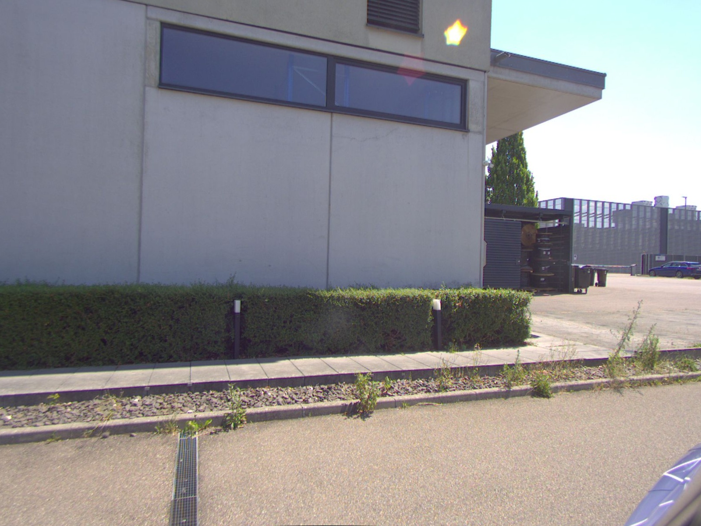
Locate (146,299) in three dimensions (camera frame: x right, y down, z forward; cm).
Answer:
(-247, 43, 515)

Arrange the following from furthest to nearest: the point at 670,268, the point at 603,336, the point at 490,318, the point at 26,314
the point at 670,268 > the point at 603,336 > the point at 490,318 > the point at 26,314

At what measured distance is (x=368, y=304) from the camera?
6204 millimetres

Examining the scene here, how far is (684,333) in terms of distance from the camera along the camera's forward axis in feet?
28.2

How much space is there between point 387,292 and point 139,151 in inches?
162

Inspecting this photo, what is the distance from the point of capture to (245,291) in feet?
18.5

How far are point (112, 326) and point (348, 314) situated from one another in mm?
2964

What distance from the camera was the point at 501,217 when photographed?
1817 centimetres

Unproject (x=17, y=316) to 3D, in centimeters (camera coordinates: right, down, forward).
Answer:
(-371, 58, 468)

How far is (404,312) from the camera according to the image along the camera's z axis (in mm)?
6344

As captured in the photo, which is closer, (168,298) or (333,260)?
(168,298)

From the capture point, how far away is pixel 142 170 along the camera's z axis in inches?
245

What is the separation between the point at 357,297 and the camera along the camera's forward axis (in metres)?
6.08

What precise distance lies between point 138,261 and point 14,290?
5.65 ft

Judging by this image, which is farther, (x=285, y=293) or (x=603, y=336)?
(x=603, y=336)

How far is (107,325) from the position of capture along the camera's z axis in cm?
499

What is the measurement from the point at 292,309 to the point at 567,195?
188 ft

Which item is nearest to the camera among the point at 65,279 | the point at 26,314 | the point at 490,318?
the point at 26,314

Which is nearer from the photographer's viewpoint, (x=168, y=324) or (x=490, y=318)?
(x=168, y=324)

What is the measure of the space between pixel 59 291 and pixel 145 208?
1.82 meters

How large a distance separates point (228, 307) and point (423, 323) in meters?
2.83

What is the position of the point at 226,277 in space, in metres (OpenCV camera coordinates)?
(-1.93, 0.22, 6.65)

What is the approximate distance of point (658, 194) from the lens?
6953 centimetres
